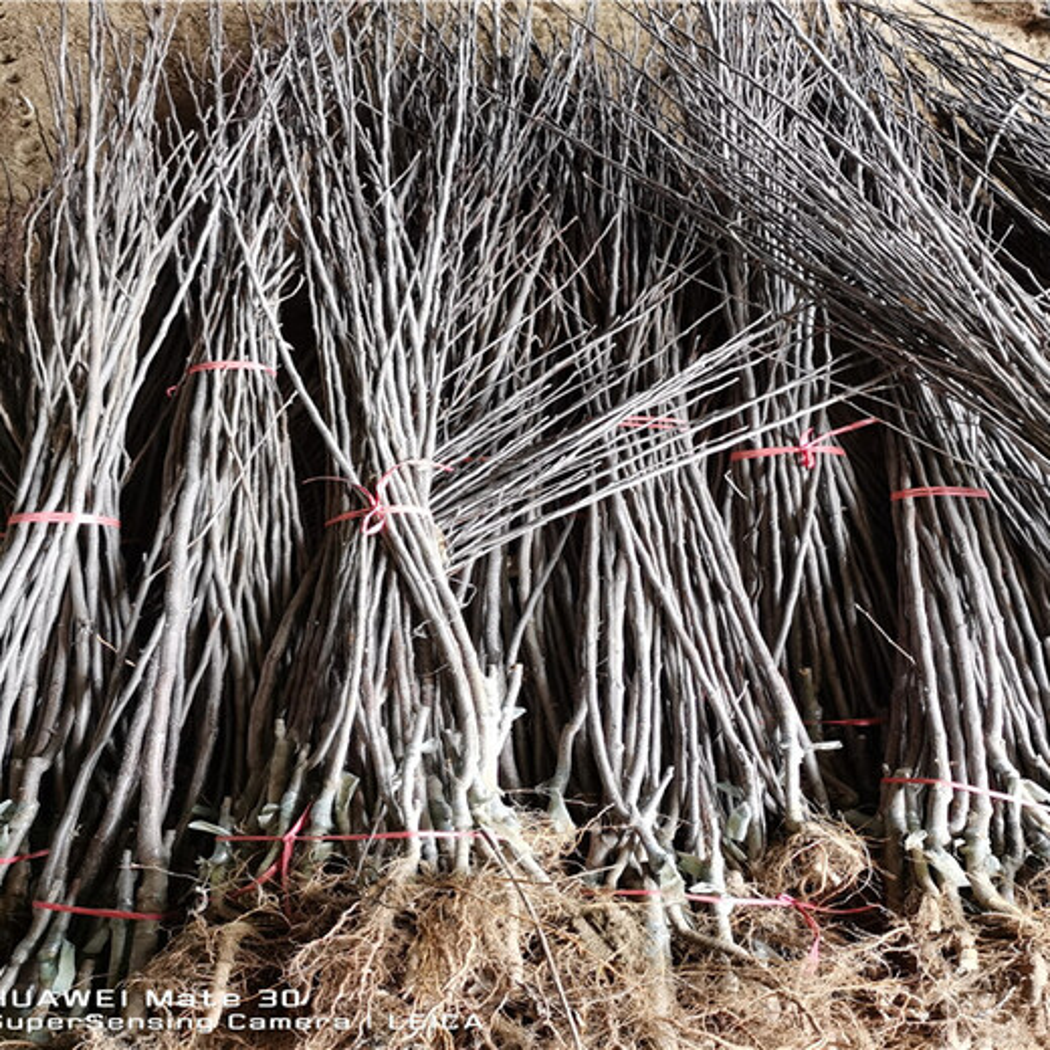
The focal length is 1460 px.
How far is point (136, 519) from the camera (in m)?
2.048
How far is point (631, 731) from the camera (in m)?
1.821
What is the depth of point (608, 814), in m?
1.751
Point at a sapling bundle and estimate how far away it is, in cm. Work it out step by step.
Location: (204, 542)
Edge pixels: (140, 962), (269, 81)
Apparent size = sqrt((269 - 140)**2 + (962 - 81)**2) = 890 px
Real size ~ 114.2 cm
Depth = focal length * real size / apparent size = 1460 * 114.2 / 890 = 187.3 cm
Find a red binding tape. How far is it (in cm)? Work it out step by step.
Location: (297, 836)
Edge pixels: (217, 841), (483, 832)
Apparent size = sqrt((483 - 217)**2 + (841 - 832)**2) = 266 px
Real size ~ 29.4 cm
Depth = focal length * real size / apparent size = 1460 * 29.4 / 266 = 161.4 cm
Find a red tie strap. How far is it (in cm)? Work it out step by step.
Location: (804, 447)
Edge pixels: (729, 461), (879, 421)
Apparent size = sqrt((879 - 729)**2 + (461 - 421)**2) = 155 px
Real size ~ 21.6 cm
Depth = focal length * real size / apparent size = 1460 * 21.6 / 155 = 203.5 cm
